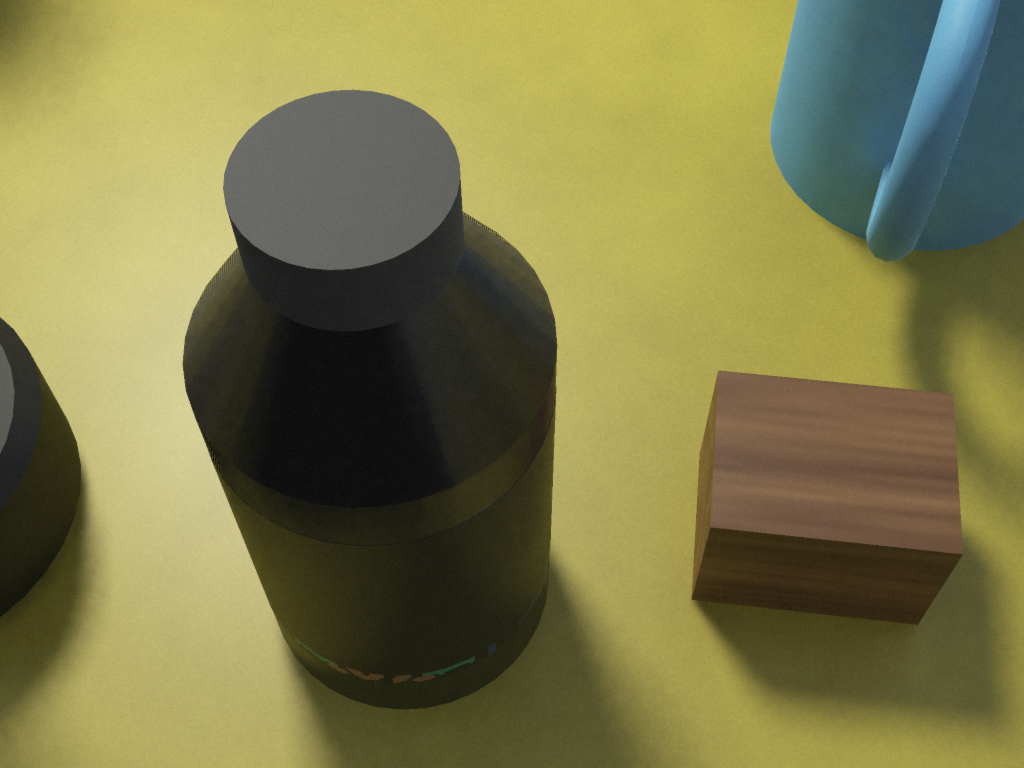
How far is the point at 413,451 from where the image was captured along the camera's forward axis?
0.600 ft

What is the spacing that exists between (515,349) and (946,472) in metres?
0.100

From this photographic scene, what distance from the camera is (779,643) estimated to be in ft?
0.864

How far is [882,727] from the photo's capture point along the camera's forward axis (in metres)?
0.254

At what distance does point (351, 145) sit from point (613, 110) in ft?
0.587

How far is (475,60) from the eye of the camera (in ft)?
1.150

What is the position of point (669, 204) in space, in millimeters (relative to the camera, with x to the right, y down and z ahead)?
(38, -43, 324)

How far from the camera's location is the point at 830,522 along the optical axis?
0.791 ft

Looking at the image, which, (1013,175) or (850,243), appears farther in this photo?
(850,243)

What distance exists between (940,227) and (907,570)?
0.320ft

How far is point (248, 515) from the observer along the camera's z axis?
204mm

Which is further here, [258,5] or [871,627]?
[258,5]

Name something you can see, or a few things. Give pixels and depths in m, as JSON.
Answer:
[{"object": "block", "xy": [826, 498], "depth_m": 0.244}, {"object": "mug", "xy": [868, 106], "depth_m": 0.287}]

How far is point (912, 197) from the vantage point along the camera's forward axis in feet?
0.819

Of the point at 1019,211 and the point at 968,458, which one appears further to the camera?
the point at 1019,211

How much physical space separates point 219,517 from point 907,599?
139 mm

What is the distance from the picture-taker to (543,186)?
32.7 cm

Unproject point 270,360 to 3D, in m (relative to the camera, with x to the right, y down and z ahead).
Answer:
(-0.032, -0.003, 0.180)
